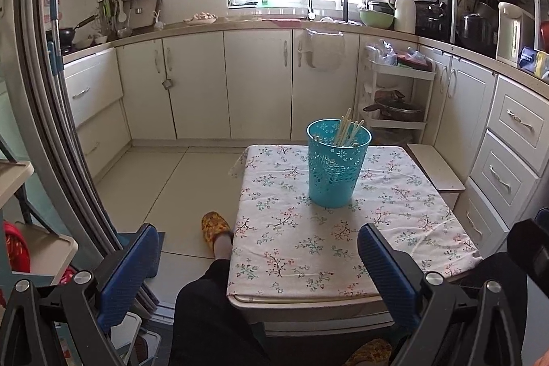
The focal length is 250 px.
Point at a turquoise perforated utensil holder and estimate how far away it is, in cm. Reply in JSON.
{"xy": [337, 164], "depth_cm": 43.8}
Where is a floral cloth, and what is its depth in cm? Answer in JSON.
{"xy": [299, 257], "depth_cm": 39.8}
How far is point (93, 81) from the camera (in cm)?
109.3
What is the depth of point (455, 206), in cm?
79.3
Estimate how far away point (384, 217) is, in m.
0.464
